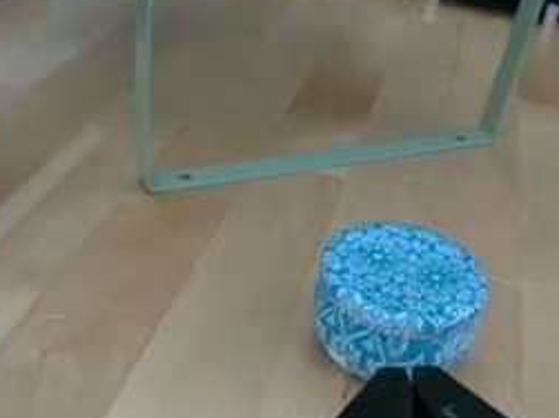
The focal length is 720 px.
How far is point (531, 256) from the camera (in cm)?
35.1
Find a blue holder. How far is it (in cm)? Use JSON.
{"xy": [404, 287], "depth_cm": 25.5}
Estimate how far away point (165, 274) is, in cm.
29.9
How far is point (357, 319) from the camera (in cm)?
24.7
